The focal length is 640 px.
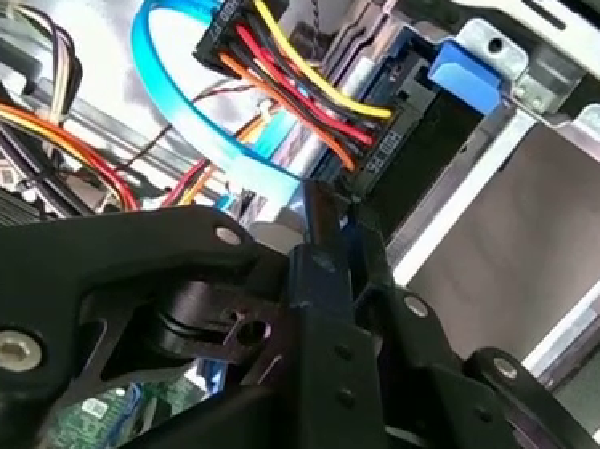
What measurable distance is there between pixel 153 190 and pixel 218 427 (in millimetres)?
259

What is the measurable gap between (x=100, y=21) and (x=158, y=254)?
0.763ft

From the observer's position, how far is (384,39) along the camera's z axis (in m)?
0.17

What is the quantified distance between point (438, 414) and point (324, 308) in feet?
0.08

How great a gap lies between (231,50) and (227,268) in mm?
67

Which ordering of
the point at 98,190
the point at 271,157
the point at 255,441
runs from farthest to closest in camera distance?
the point at 98,190, the point at 271,157, the point at 255,441

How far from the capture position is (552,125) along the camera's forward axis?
0.514 ft

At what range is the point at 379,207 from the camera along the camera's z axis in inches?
6.49

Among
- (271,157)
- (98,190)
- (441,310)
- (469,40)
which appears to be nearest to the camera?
(469,40)

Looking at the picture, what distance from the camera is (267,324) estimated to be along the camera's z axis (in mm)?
109

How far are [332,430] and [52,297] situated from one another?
0.128 ft

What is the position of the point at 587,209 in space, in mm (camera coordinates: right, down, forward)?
(94, -5, 210)

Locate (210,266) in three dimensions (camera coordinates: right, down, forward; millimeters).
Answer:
(-15, 7, 106)

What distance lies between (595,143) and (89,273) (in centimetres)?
12.5

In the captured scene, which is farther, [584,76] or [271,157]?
[271,157]

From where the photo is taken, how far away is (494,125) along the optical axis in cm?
15.9

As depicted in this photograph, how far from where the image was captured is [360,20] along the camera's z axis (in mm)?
234

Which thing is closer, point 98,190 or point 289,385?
point 289,385

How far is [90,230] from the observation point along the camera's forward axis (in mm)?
97

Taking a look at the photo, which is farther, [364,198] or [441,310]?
[441,310]

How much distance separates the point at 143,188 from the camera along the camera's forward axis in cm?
32.3

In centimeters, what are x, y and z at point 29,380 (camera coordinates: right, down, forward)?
(-2.9, 1.7, 6.7)

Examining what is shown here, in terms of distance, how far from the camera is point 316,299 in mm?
107
